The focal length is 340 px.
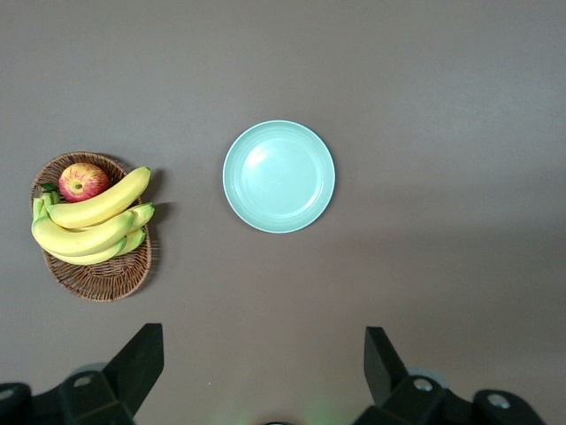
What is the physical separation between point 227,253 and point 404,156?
14.79 inches

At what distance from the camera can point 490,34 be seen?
0.588 meters

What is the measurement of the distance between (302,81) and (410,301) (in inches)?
18.15

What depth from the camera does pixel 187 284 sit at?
668 millimetres

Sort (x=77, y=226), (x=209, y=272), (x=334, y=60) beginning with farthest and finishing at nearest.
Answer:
(x=209, y=272) > (x=334, y=60) > (x=77, y=226)

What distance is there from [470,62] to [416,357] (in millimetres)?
563

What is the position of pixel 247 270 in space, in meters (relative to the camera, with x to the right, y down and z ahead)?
(-0.074, 0.104, 0.662)

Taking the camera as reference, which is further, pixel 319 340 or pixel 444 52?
pixel 319 340

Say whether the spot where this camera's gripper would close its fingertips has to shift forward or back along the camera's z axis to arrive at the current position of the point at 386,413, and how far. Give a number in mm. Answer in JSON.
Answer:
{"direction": "back", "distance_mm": 79}

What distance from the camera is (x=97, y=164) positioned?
607mm

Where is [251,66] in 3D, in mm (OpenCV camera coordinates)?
(-60, -263, 602)

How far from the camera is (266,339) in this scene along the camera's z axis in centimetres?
68.4

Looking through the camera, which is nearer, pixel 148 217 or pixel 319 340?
pixel 148 217

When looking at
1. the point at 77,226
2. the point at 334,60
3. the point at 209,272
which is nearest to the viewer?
the point at 77,226

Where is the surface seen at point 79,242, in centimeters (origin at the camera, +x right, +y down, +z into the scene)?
(-33.3, 4.2, 54.8)

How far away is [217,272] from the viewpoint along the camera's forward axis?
663mm

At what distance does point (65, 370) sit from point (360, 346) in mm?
606

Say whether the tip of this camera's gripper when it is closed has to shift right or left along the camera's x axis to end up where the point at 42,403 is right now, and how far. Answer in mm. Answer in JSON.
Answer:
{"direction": "left", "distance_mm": 62}

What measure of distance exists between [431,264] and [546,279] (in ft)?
0.746

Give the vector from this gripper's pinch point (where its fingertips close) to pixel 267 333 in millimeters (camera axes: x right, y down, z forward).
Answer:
(-26, 171, 517)

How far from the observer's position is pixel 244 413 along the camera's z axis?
711 mm

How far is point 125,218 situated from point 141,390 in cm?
48.7

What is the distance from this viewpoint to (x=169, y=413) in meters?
0.714

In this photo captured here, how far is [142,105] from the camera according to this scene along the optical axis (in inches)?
24.18

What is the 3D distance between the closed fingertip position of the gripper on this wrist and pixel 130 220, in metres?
0.479

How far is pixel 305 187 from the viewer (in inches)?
24.80

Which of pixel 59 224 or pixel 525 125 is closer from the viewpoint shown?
pixel 59 224
